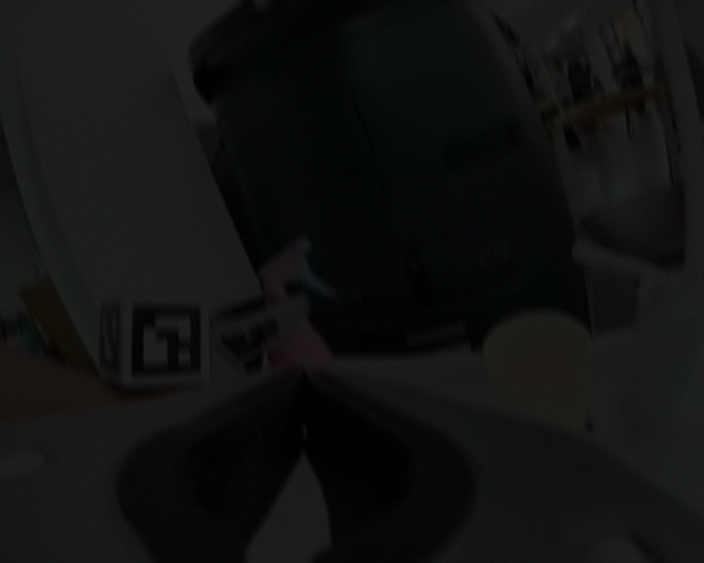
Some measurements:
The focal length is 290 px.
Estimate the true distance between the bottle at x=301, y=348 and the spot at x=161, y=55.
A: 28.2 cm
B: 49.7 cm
B
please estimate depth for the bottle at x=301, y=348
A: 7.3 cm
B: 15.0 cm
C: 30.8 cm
C
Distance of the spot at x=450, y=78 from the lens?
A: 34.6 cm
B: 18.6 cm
A
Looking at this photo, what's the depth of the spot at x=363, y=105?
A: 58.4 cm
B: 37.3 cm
B
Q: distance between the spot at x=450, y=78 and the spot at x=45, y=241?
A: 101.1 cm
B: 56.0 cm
B
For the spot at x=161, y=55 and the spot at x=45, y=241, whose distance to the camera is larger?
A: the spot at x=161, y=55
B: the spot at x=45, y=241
A
